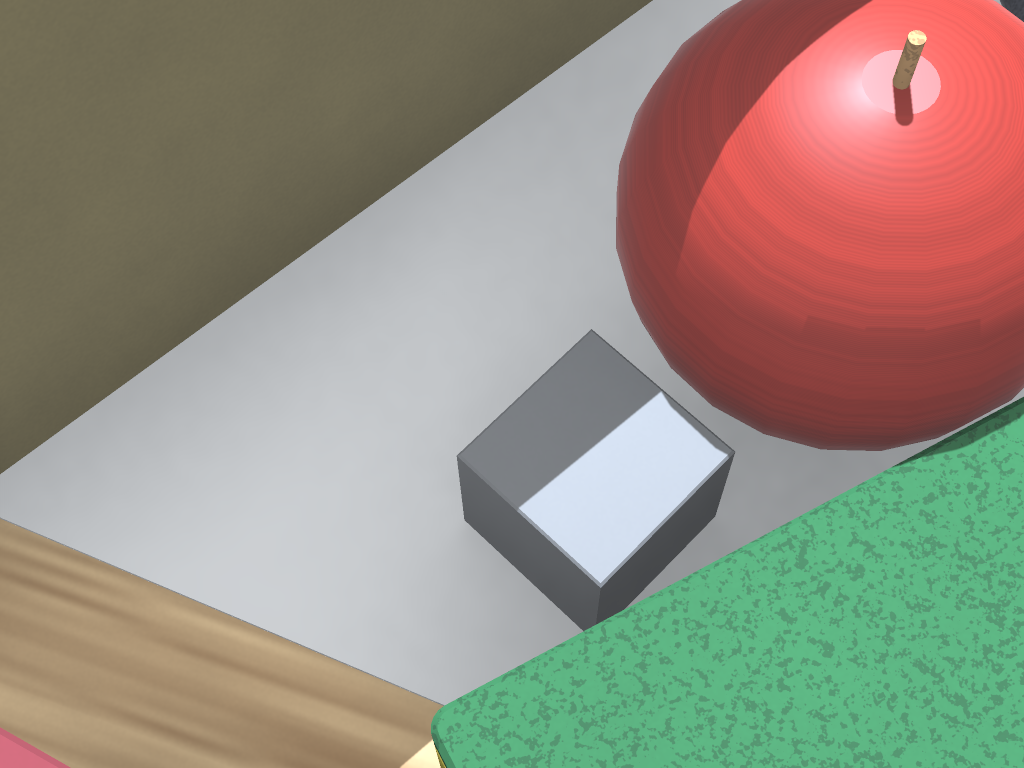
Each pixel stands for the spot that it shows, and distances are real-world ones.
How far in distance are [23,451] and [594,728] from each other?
0.389 feet

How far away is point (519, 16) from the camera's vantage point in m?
0.28

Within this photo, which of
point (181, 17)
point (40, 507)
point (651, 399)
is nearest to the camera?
point (181, 17)

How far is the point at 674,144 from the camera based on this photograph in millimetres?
233

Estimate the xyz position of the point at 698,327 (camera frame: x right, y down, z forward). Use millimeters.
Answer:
(28, -9, 235)

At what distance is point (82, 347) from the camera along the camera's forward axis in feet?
0.87

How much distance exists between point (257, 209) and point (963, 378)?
0.398 ft

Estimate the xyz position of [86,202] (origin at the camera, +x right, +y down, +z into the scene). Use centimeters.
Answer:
(-6.4, -2.7, 23.6)

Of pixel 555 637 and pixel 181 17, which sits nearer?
pixel 181 17

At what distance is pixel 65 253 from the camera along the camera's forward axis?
0.24m

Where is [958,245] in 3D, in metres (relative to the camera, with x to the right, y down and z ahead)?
(0.062, -0.019, 0.218)

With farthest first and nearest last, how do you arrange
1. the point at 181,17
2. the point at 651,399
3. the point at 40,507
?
the point at 40,507 > the point at 651,399 > the point at 181,17

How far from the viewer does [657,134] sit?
238mm

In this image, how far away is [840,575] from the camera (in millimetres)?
227

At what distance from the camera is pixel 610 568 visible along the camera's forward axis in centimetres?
23.5

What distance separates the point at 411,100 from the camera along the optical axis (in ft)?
0.92

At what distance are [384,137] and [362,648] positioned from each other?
9.1 centimetres

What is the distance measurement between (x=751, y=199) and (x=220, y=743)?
0.12 m

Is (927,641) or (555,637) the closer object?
(927,641)

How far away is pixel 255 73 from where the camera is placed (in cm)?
24.2

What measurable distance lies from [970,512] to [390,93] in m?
0.12

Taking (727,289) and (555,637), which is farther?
(555,637)
